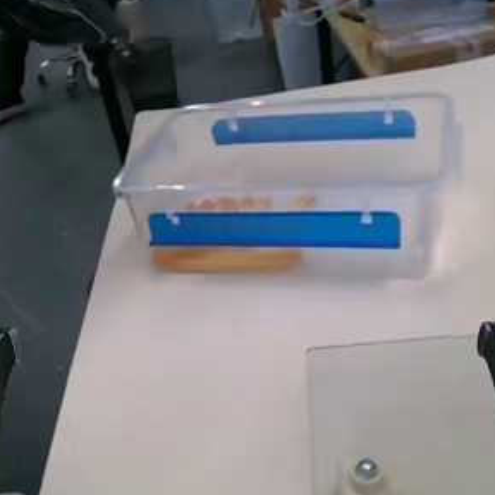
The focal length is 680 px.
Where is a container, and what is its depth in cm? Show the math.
Pixel: (234, 205)
Endpoints: (116, 184), (446, 184)
Size in pixels = 446 - 116 = 330 px
Physical size: about 19.7 cm
Distance from the camera = focal length * physical size / size in pixels = 680 * 19.7 / 330 = 40.6 cm
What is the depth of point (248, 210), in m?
0.391
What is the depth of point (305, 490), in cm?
28.2
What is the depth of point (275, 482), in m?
0.289
